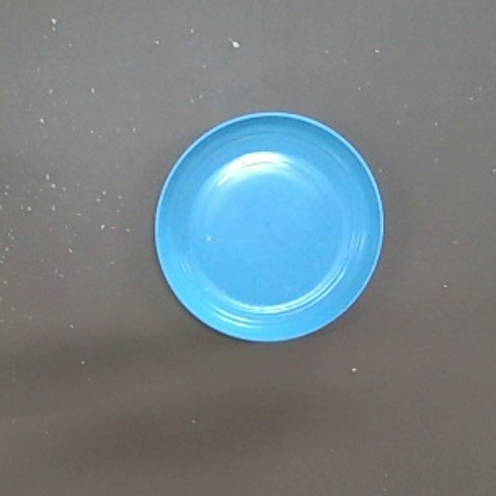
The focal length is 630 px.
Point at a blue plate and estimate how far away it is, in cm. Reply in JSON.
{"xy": [270, 216], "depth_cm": 55.9}
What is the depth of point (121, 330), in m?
0.587
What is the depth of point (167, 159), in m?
0.557
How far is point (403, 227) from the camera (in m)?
0.572
